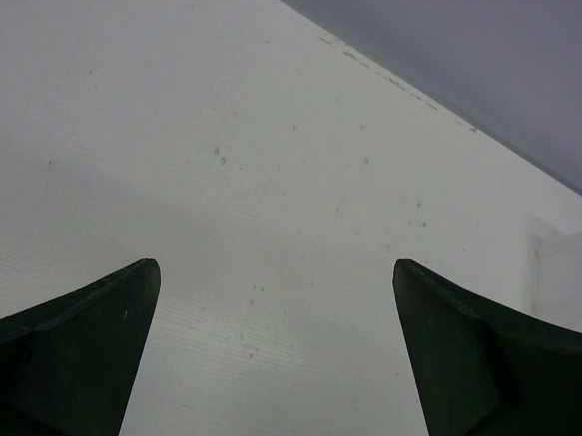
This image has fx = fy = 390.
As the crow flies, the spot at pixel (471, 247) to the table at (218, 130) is 35.8 centimeters.
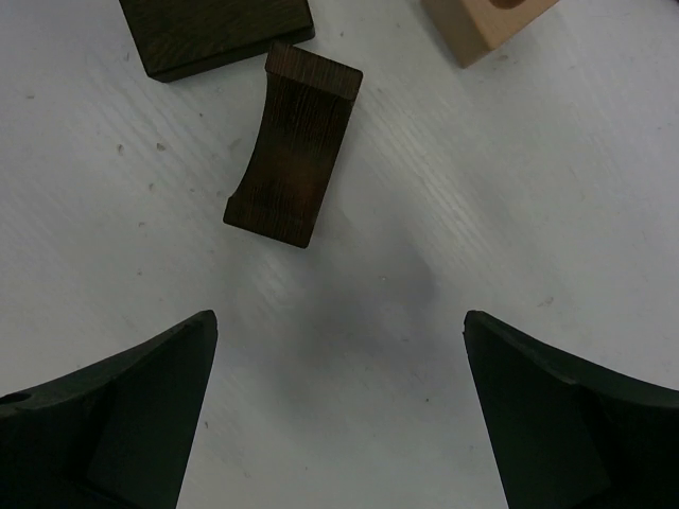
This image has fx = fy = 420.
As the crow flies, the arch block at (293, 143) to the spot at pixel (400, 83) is 4.4 centimeters.
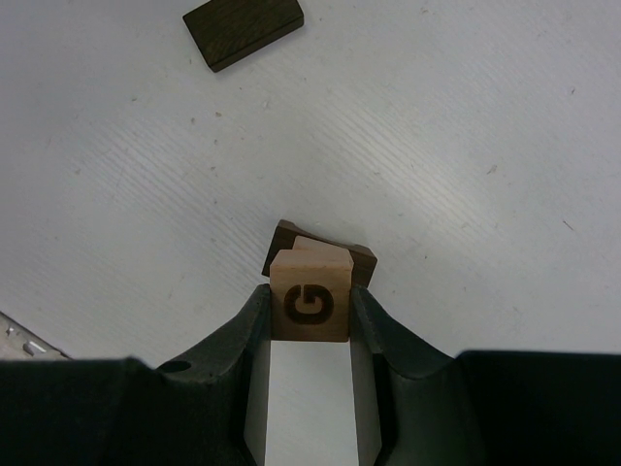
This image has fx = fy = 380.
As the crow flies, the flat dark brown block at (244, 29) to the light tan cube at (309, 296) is 14.7 centimeters.
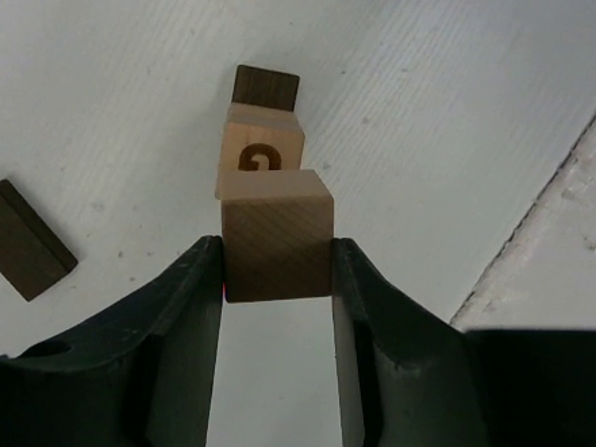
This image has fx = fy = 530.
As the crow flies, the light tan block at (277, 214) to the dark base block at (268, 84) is 11.9 centimeters.
